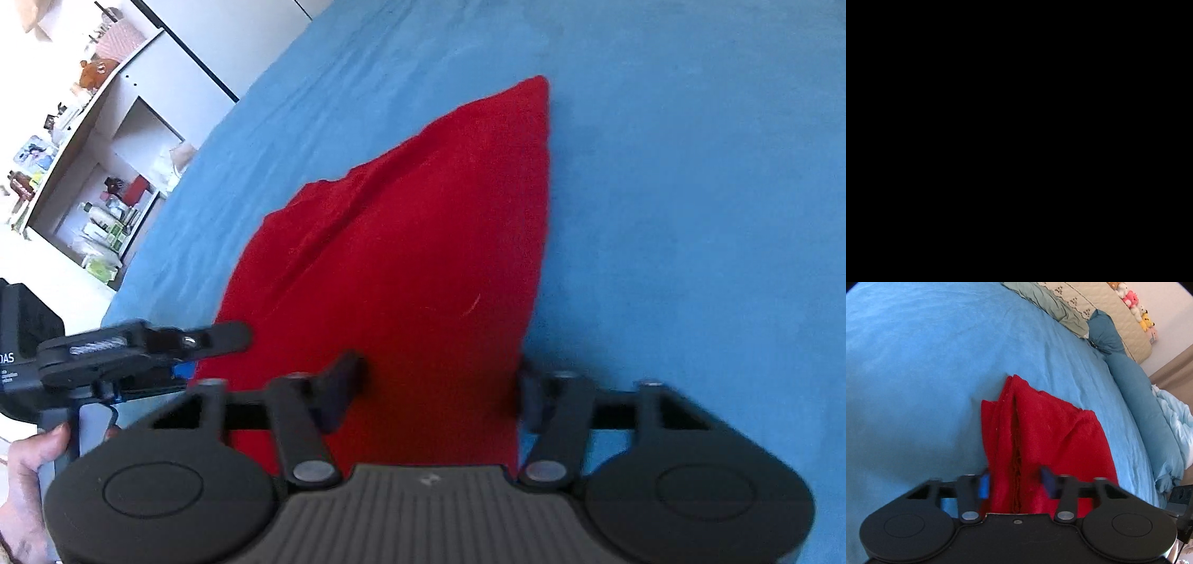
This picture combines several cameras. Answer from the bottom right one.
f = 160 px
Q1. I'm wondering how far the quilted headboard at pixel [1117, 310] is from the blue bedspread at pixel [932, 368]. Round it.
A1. 157 cm

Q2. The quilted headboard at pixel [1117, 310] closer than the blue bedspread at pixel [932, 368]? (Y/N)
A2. N

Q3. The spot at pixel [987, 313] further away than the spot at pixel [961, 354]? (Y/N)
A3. Y

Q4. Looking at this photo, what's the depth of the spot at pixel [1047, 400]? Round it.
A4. 22 cm

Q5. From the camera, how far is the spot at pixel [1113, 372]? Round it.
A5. 84 cm

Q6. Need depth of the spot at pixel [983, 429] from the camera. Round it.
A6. 16 cm

